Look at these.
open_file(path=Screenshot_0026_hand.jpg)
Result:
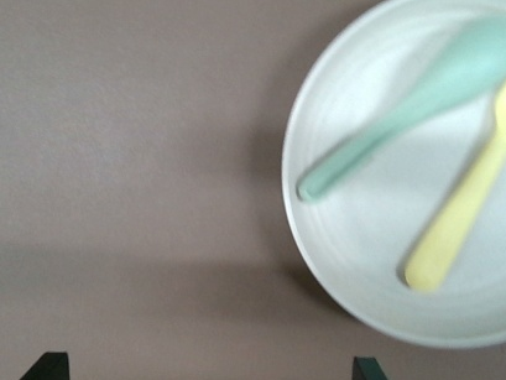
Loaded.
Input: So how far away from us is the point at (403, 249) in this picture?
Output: approximately 29.3 centimeters
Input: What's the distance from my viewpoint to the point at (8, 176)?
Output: approximately 27.9 centimeters
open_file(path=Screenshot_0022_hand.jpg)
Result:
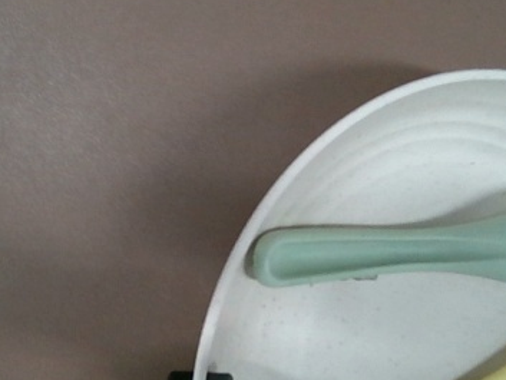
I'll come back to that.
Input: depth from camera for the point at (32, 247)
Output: approximately 20.1 centimeters
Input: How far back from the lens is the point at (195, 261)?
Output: approximately 20.6 centimeters
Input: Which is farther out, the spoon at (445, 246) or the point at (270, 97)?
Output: the point at (270, 97)
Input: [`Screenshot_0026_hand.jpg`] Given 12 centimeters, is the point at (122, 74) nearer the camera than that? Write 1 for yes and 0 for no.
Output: 0
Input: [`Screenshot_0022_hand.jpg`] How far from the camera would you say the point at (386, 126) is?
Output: approximately 17.0 centimeters
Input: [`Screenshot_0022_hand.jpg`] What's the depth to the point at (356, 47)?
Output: approximately 20.8 centimeters
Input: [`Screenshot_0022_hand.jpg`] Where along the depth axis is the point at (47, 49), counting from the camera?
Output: approximately 20.0 centimeters
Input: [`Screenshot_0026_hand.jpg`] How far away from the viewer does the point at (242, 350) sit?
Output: approximately 29.3 centimeters
